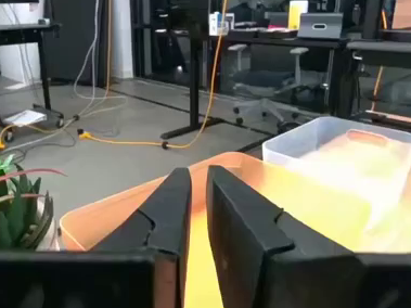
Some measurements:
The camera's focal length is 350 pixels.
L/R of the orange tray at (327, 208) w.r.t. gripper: right
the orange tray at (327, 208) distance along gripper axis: 0.218 metres
